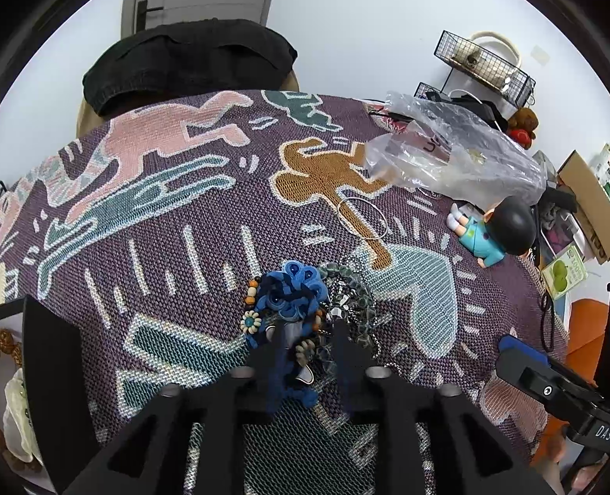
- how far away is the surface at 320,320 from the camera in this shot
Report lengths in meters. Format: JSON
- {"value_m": 0.134}
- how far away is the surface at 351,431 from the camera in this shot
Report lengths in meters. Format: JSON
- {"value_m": 0.110}
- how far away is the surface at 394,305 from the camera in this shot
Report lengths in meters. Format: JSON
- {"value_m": 0.168}
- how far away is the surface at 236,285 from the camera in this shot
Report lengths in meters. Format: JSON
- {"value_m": 0.154}
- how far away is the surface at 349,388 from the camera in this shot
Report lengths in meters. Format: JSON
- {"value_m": 0.070}
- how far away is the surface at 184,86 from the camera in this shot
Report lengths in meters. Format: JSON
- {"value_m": 0.362}
